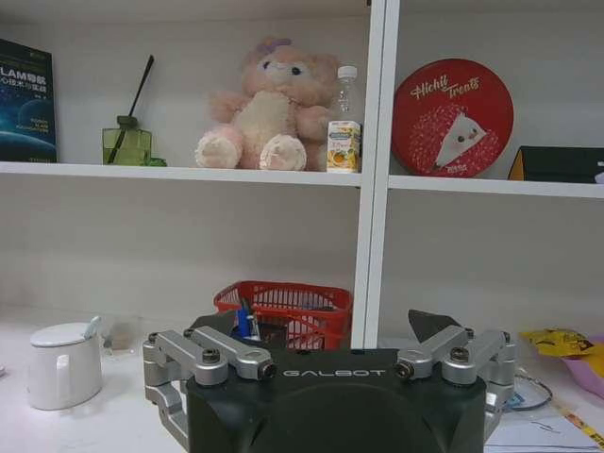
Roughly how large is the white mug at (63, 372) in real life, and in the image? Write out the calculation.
Physical span ≈ 11.5 cm
Opposite edges: (61, 324), (65, 406)
Span in pixels = √((65 - 61)² + (406 - 324)²) = 82 px
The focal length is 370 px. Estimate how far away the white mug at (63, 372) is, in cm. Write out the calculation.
Distance = focal length × physical span / span in pixels = 370 × 11.5 / 82 = 51.9 cm
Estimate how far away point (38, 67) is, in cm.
80.8
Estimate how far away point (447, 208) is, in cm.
74.2
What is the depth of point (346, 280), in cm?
79.0
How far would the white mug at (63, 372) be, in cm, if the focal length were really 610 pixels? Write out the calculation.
Distance = focal length × physical span / span in pixels = 610 × 11.5 / 82 = 85.5 cm
